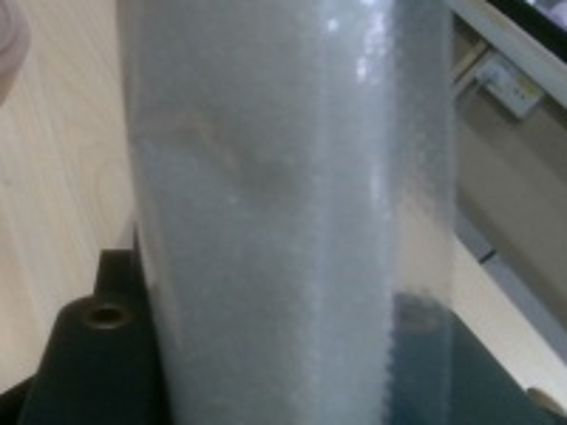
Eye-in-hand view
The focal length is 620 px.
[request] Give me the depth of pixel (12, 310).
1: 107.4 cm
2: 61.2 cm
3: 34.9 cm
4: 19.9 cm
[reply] 4
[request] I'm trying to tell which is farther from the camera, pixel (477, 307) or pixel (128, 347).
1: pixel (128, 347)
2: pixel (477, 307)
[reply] 2
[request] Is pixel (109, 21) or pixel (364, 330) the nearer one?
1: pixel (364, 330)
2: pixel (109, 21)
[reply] 1
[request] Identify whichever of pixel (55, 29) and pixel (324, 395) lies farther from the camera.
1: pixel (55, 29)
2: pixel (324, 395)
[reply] 1
